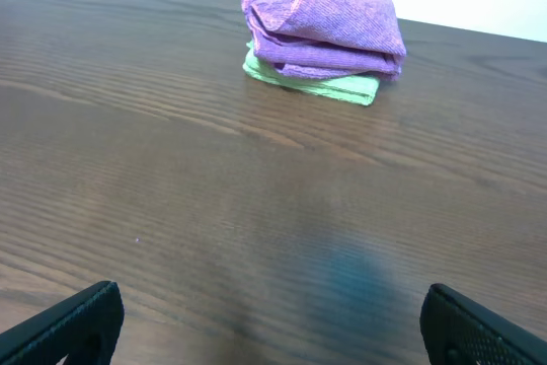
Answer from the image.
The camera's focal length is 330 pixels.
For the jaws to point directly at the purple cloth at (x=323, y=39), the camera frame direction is up.
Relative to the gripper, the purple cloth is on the right.
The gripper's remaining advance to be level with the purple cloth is 264 millimeters.
